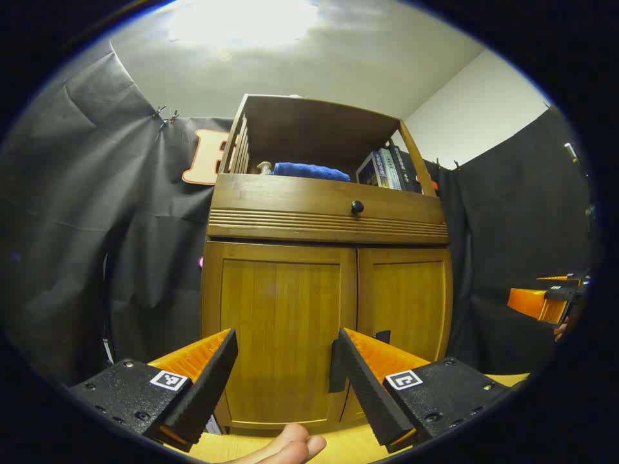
1. Give me the depth of pixel (433, 280). I need it in millimetres. A rough figure will do. Write numbers in words.
four hundred nine millimetres
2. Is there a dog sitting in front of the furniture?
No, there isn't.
3. When you look at this picture and think about how far things are from the camera, which would you say is nearer, pixel (388, 197) or pixel (364, 182)?
pixel (388, 197)
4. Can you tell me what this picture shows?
A wide-angle view past two black and orange gripper fingers shows a wooden cabinet with a drawer and an open shelf, with dark sheets hanging on either side and some toes visible at the bottom.
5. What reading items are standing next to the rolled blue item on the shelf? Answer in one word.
Books
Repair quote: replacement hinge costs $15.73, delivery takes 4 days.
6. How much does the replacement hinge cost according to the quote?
$15.73
7. how far away is the wooden shoe cabinet at (327, 212) from the camera in this shot
I need it in millimetres. A rough figure will do. Write numbers in words.
three hundred eighty-seven millimetres
8. Tell me the distance from the viewpoint to pixel (194, 379). I need it in millimetres. A rough figure will do. Write numbers in words.
sixty-three millimetres
